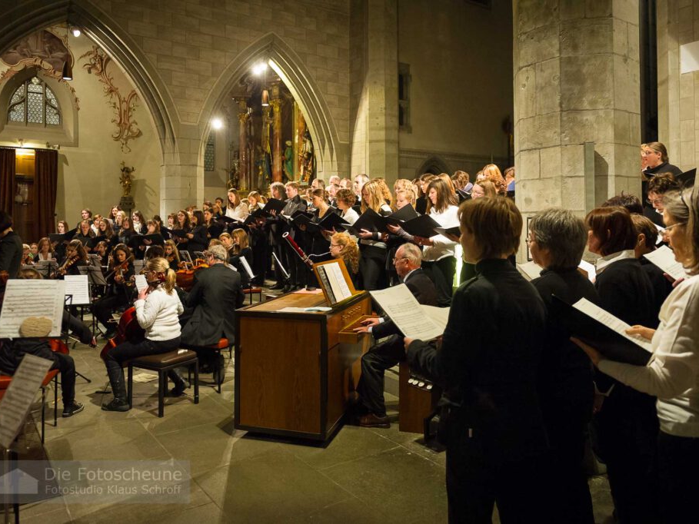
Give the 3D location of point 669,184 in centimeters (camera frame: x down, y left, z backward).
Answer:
(-52, -211, -368)

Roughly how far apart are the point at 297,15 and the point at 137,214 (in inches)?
244

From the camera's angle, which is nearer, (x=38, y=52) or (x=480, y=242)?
(x=480, y=242)

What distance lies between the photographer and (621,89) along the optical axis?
15.8 ft

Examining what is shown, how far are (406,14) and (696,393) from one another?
1341cm

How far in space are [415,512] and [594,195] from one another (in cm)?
332

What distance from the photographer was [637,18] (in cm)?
488

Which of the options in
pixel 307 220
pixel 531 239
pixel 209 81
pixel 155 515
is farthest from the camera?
pixel 209 81

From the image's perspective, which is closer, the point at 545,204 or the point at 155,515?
the point at 155,515

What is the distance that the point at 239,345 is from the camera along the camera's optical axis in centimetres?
371

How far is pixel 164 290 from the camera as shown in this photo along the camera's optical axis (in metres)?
4.57

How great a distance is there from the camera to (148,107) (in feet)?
39.0

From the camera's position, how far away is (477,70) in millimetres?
15291

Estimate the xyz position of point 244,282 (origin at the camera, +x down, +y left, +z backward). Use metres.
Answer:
(0.25, 1.27, -6.72)

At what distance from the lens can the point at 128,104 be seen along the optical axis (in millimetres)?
16592

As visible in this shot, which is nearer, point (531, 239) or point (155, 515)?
point (531, 239)

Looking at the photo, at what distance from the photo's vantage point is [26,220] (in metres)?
15.6

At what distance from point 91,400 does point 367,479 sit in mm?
2770

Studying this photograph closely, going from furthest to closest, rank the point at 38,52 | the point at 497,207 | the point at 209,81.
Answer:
the point at 38,52, the point at 209,81, the point at 497,207

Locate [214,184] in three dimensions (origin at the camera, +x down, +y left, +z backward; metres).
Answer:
(-2.67, 4.60, -18.98)

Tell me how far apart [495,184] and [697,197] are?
4354 millimetres

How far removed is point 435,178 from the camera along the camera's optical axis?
526 centimetres

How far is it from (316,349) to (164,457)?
46.1 inches
